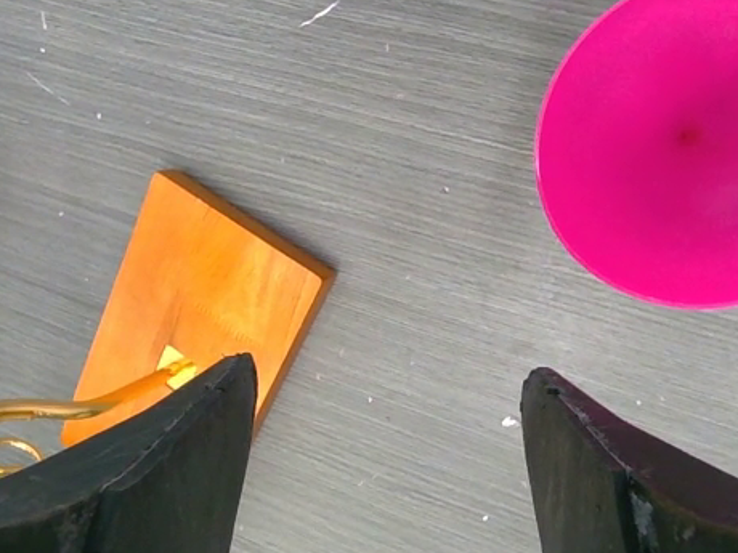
Q1. What's the depth of the spot at pixel (89, 430) in this frame?
A1. 18.1 in

Q2. Need to know the nearer one: the spot at pixel (331, 263) or the spot at pixel (693, 467).
A2. the spot at pixel (693, 467)

Q3. Estimate how far from the lens the spot at pixel (576, 141) is.
A3. 7.9 in

Q4. distance the spot at pixel (477, 199) and the spot at pixel (576, 141)
A4. 6.3 in

Q5. Does the spot at pixel (477, 199) fall at a range of less than 30 in from the camera? Return a boolean.
A5. true

Q6. What distance is there between the spot at pixel (89, 430) and the spot at pixel (425, 459)?
A6. 8.9 in

Q7. What's the distance from my viewpoint to the spot at pixel (225, 396)?
A7. 4.8 in

